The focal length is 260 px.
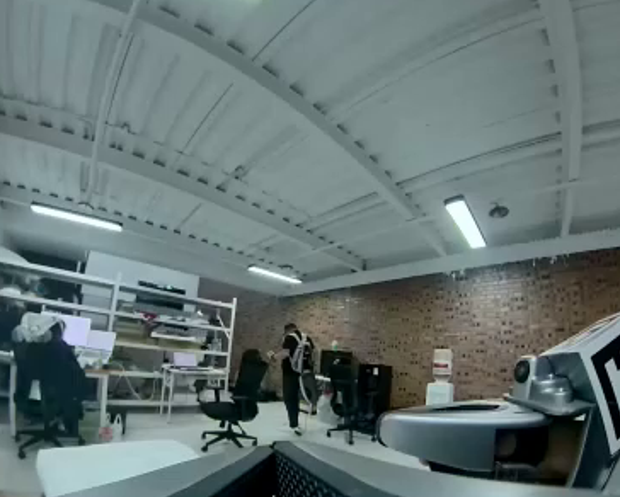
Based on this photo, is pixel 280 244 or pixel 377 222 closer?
pixel 377 222

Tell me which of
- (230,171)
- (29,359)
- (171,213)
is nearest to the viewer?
(29,359)

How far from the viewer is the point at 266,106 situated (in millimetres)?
1873

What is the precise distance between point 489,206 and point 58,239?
18.736 feet

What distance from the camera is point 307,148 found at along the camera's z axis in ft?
7.547

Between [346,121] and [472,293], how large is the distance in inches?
109.50

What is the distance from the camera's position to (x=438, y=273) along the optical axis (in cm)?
372.0

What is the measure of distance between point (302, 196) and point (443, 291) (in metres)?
2.401

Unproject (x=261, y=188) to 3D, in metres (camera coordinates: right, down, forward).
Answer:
(-0.516, -0.674, 2.823)

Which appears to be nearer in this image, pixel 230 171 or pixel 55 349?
pixel 55 349

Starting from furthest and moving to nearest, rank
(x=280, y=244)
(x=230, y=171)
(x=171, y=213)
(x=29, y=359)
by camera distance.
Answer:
(x=280, y=244) → (x=171, y=213) → (x=230, y=171) → (x=29, y=359)

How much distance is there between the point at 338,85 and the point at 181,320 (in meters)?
3.496

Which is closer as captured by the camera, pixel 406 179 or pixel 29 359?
pixel 29 359

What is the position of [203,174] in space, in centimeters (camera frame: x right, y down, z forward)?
(-108.1, -81.3, 257.5)

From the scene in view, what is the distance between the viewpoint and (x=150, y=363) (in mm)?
3199

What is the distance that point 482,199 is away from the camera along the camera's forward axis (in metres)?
2.718

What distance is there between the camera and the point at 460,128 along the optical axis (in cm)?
194.0

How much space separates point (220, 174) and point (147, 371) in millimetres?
2841

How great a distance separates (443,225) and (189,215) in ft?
10.994

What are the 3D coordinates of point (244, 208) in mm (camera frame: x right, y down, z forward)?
(-761, -491, 3021)

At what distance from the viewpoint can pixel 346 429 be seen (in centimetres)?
297.0

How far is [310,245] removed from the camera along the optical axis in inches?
147.28

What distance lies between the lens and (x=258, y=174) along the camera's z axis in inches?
102.90
